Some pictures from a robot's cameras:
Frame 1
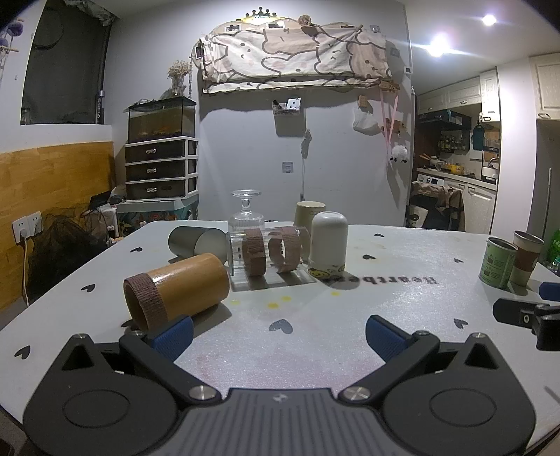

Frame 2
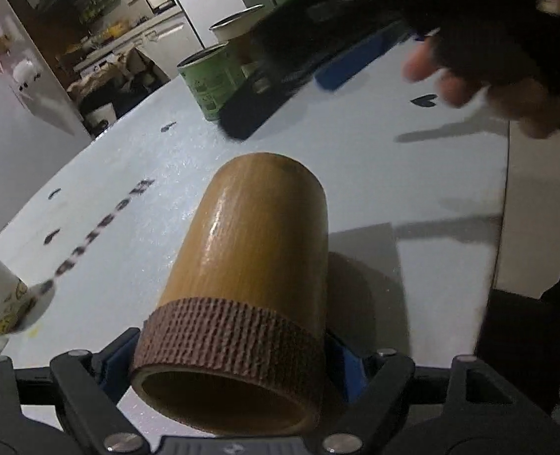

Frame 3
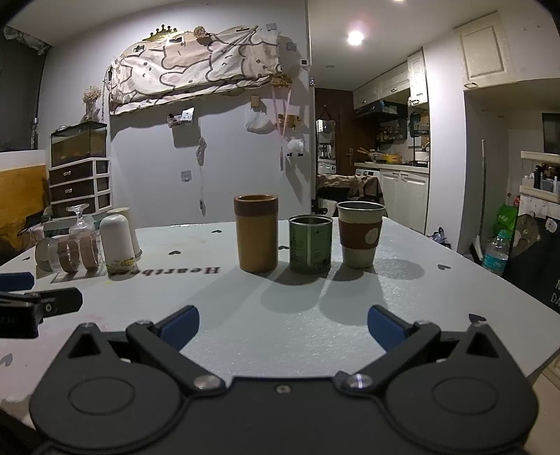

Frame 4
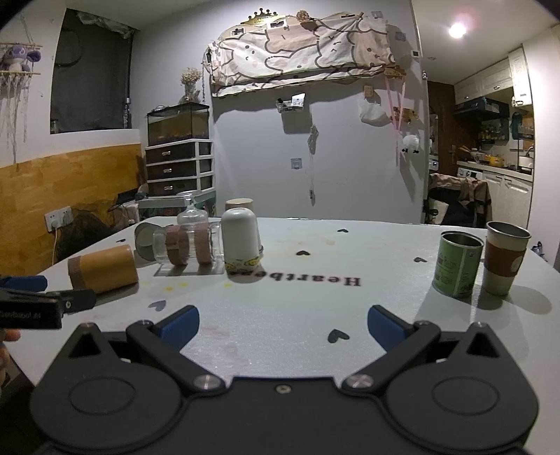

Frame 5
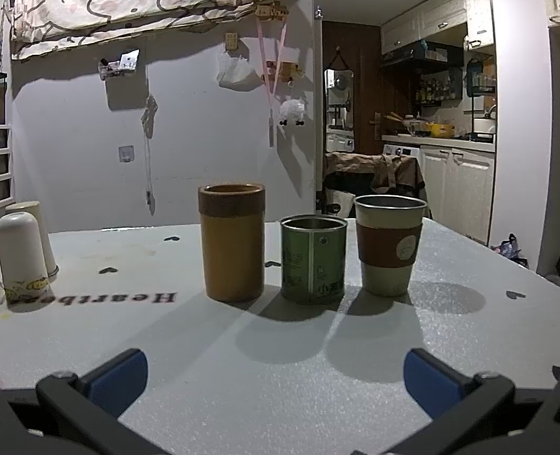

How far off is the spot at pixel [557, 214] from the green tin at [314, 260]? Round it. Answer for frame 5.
1.6 metres.
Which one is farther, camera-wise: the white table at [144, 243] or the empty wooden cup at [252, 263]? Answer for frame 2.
The white table.
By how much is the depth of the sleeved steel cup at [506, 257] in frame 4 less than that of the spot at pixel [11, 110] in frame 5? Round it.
0.9 metres.
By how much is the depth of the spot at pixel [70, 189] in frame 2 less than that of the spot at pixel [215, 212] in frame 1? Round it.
0.9 metres.
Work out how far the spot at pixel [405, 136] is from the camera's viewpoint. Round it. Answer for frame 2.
0.3 metres.
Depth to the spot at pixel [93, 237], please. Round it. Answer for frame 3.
0.4 metres.
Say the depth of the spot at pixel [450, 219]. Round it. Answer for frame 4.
1.2 metres.
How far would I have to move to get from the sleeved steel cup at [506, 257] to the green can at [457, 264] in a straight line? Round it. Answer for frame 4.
0.1 metres.
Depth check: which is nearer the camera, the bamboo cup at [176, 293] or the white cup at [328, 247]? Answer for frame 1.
The bamboo cup.
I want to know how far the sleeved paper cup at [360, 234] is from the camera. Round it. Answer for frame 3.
0.4 metres.
